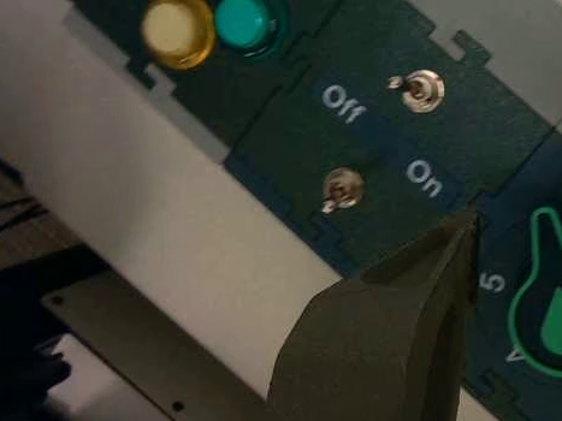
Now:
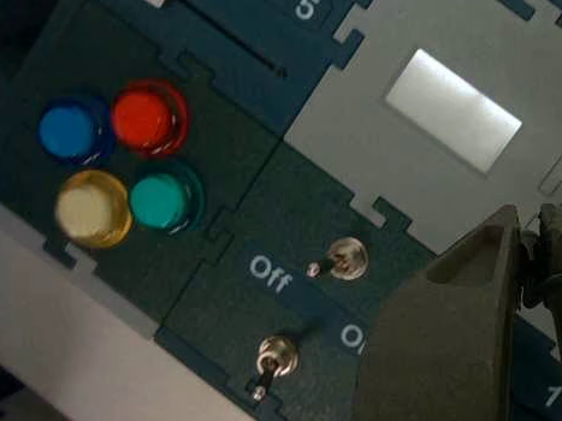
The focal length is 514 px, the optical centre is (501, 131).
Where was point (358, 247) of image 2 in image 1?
[433, 80]
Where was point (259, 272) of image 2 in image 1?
[332, 102]
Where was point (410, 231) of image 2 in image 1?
[488, 67]
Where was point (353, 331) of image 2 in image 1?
[420, 167]
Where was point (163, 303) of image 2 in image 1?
[235, 129]
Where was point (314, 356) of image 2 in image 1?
[380, 189]
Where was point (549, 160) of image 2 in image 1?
out of view
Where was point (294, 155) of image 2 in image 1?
out of view
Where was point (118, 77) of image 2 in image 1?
out of view
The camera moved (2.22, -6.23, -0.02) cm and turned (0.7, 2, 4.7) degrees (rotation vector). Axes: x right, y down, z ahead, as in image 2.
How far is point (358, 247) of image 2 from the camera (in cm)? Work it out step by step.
Match in image 1: (433, 80)
Lens distortion: small
With the camera's turn undone = (433, 80) rotated by (-0.7, -2, -4.7) degrees = (411, 93)
Parallax in y = 93 - 247 = -154 px
Pixels from centre = 93 - 131 = -38 px
Depth = (focal length * move down - pixels from centre * move ahead) / parallax = (514 * (-6.23) - (-38) * (-0.02)) / (-154) = (-3202.22 - 0.76) / (-154) = -3202.98 / (-154) = 20.8 cm
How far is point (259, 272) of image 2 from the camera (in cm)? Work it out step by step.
Match in image 1: (332, 102)
Lens distortion: small
With the camera's turn undone = (332, 102) rotated by (-0.7, -2, -4.7) degrees = (310, 123)
Parallax in y = 123 - 272 = -149 px
Pixels from centre = 123 - 131 = -8 px
Depth = (focal length * move down - pixels from centre * move ahead) / parallax = (514 * (-6.23) - (-8) * (-0.02)) / (-149) = (-3202.22 - 0.16) / (-149) = -3202.38 / (-149) = 21.5 cm
